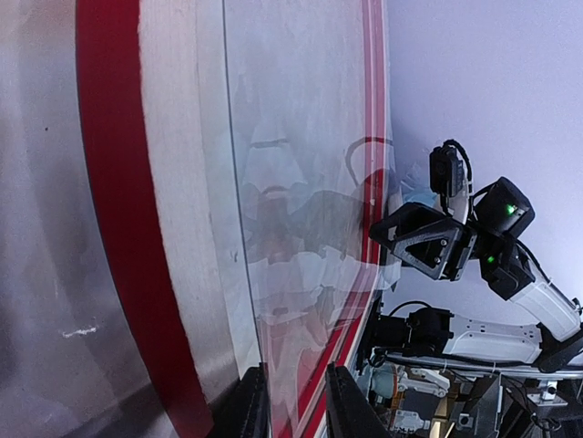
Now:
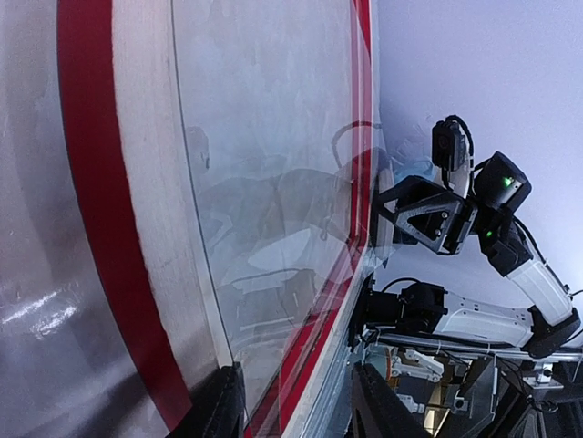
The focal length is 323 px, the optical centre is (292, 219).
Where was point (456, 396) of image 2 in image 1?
[461, 413]
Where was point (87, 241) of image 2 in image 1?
[141, 358]
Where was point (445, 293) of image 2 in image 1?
[451, 316]
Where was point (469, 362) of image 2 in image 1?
[475, 380]
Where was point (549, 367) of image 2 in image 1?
[554, 384]
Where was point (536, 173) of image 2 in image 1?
[543, 196]
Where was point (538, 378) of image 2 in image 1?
[543, 395]
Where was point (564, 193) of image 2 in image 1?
[570, 215]
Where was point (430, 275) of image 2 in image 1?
[437, 296]
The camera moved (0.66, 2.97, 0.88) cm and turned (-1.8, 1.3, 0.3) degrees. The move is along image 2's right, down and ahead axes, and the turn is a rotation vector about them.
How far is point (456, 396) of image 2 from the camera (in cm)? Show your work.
Same point in image 1: (461, 413)
Lens distortion: too large to triangulate
Depth ≈ 81.3 cm
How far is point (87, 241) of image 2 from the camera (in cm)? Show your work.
Same point in image 1: (141, 358)
Lens distortion: too large to triangulate
Depth ≈ 6.5 cm
